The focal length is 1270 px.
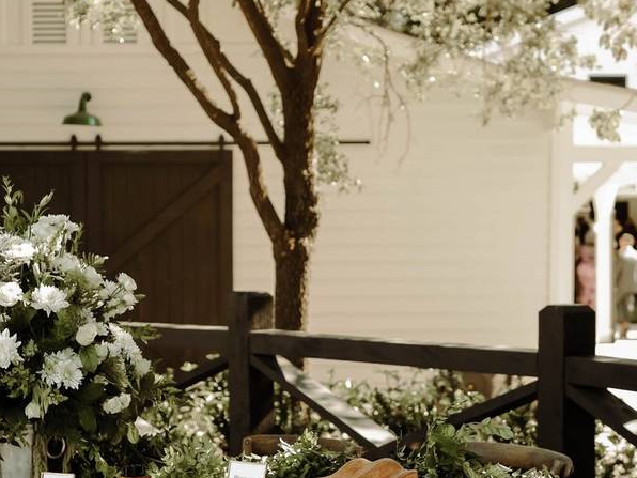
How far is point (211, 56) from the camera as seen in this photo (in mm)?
7369

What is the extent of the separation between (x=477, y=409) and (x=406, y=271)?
681 cm

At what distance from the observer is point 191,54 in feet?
36.5

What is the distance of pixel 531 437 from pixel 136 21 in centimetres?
495

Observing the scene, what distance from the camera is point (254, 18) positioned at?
7366 millimetres

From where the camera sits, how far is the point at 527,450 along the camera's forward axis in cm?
340

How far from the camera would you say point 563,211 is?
36.7 ft

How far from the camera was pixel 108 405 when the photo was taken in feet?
11.3

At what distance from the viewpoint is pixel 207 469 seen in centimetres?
352

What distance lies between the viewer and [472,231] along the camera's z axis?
36.8ft

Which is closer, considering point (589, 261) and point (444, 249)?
point (444, 249)

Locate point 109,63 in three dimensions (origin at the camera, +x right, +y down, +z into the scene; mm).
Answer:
(-1834, -1538, 11200)

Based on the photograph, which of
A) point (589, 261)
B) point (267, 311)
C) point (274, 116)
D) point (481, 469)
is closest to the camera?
point (481, 469)

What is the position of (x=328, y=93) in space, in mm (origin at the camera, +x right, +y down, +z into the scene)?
(88, -1262, 11099)

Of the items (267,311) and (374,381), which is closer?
(267,311)

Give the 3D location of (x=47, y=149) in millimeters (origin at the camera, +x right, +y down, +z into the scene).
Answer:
(-2365, -783, 11113)

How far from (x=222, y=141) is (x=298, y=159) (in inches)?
155

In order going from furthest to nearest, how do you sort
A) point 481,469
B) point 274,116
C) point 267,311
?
point 274,116 → point 267,311 → point 481,469

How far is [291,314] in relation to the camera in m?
7.14

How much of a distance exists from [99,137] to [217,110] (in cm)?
420

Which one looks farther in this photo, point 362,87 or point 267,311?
point 362,87

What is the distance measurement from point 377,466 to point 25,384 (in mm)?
975

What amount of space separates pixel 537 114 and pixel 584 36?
31.1 ft
